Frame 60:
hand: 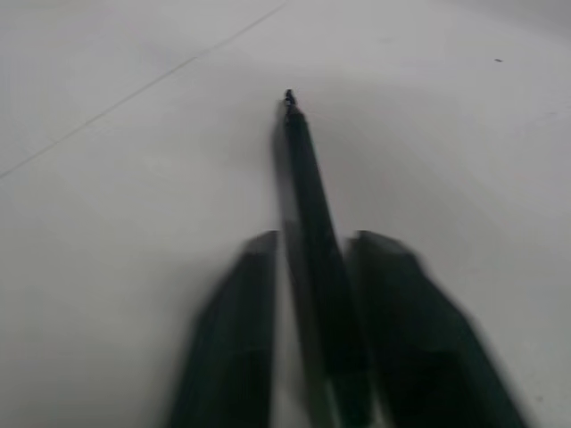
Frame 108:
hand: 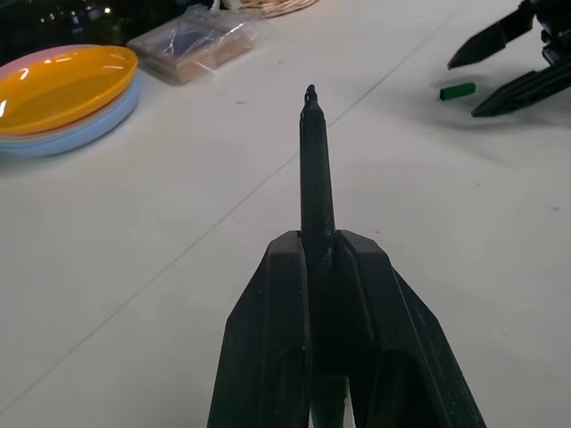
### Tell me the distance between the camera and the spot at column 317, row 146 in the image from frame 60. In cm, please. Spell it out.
twelve centimetres

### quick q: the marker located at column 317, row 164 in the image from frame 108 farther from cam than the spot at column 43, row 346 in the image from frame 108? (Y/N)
N

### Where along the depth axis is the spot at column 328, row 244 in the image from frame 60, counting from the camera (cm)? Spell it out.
nine centimetres

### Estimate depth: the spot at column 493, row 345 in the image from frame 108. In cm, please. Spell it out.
eighteen centimetres

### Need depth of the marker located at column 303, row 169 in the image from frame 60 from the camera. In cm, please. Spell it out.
eleven centimetres

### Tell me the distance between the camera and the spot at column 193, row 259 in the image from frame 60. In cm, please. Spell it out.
ten centimetres

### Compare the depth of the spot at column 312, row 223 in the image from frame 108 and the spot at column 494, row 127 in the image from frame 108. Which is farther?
the spot at column 494, row 127 in the image from frame 108

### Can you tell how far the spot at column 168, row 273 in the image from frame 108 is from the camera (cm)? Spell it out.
twenty-six centimetres

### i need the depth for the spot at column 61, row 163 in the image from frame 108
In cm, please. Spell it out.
thirty-nine centimetres

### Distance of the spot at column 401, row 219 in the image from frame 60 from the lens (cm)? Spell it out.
ten centimetres

